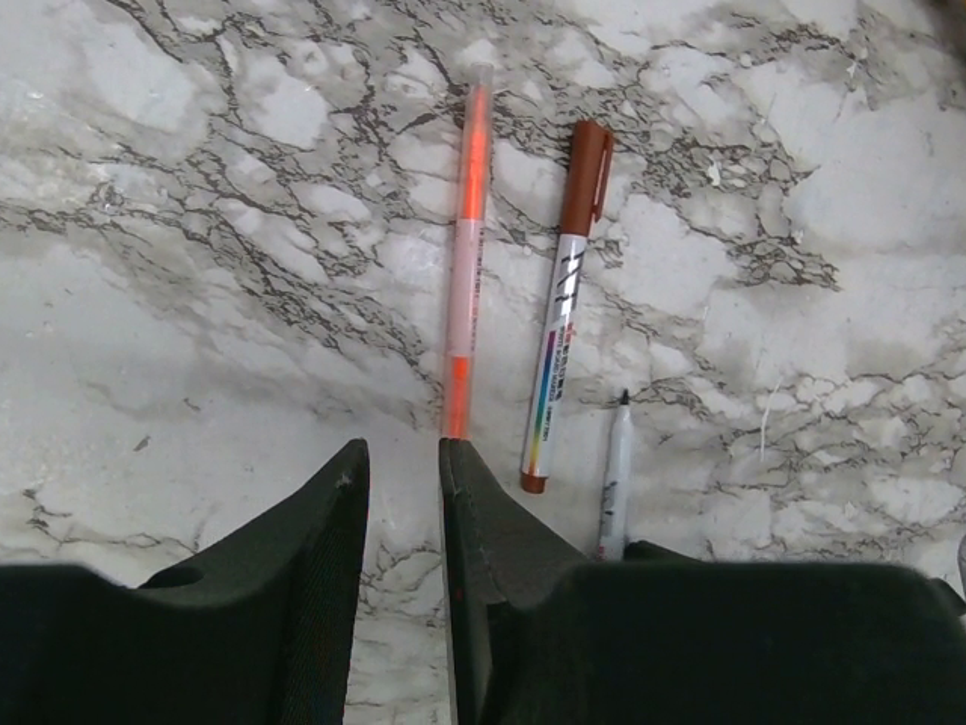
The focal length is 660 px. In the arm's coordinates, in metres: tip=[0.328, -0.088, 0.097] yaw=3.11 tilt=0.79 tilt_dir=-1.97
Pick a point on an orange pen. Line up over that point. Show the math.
Orange pen: pixel (476, 139)
Where the gripper would land: (328, 388)
Error right in the image ≈ 0.049 m
Error up in the image ≈ 0.085 m
Image right, in the arm's axes = (cos(yaw), sin(yaw)) = (cos(3.11), sin(3.11)) = (-1.000, 0.032)
Image up, in the arm's axes = (-sin(yaw), cos(yaw)) = (-0.032, -1.000)
Move = error right × image right + error up × image up = 0.049 × (-1.000, 0.032) + 0.085 × (-0.032, -1.000) = (-0.052, -0.083) m
Goal = tip + move = (0.328, -0.088) + (-0.052, -0.083) = (0.276, -0.171) m
Distance to move = √((-0.052)² + (-0.083)²) = 0.098 m
Already lined up (within 0.02 m)? 0.098 ≥ 0.02, so no
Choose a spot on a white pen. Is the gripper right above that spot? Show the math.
White pen: pixel (615, 512)
Where the gripper would land: (328, 388)
Error right in the image ≈ 0.121 m
Error up in the image ≈ -0.062 m
Image right, in the arm's axes = (cos(yaw), sin(yaw)) = (cos(3.11), sin(3.11)) = (-1.000, 0.032)
Image up, in the arm's axes = (-sin(yaw), cos(yaw)) = (-0.032, -1.000)
Move = error right × image right + error up × image up = 0.121 × (-1.000, 0.032) + (-0.062) × (-0.032, -1.000) = (-0.119, 0.066) m
Goal = tip + move = (0.328, -0.088) + (-0.119, 0.066) = (0.209, -0.022) m
Distance to move = √((-0.119)² + 0.066²) = 0.136 m
Lined up (within 0.02 m)? 0.136 ≥ 0.02, so no
